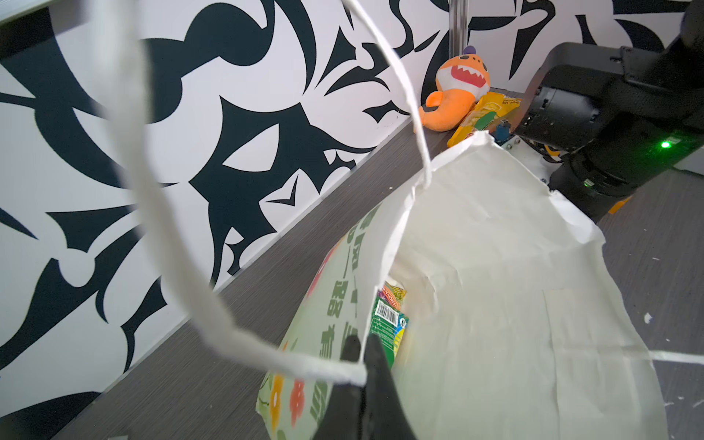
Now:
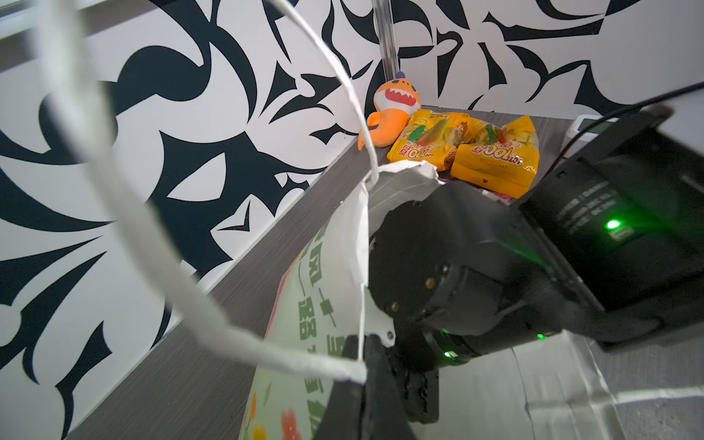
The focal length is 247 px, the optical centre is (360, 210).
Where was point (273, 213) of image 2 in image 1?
[318, 190]
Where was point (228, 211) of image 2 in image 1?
[276, 184]
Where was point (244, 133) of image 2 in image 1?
[299, 105]
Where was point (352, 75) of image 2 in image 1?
[415, 47]
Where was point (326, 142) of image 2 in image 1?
[378, 120]
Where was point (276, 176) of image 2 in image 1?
[325, 152]
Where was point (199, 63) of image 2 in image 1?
[263, 25]
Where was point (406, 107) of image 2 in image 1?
[473, 88]
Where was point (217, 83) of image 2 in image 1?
[278, 48]
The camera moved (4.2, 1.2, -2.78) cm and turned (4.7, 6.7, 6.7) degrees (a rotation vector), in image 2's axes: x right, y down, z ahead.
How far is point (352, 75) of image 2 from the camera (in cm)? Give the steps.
In image 1: (415, 47)
Lens distortion: small, but non-square pixels can throw off triangulation
Depth by eye ≈ 67.3 cm
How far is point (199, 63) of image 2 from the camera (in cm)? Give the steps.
In image 1: (263, 25)
Lens distortion: small, but non-square pixels can throw off triangulation
Depth by eye ≈ 40.4 cm
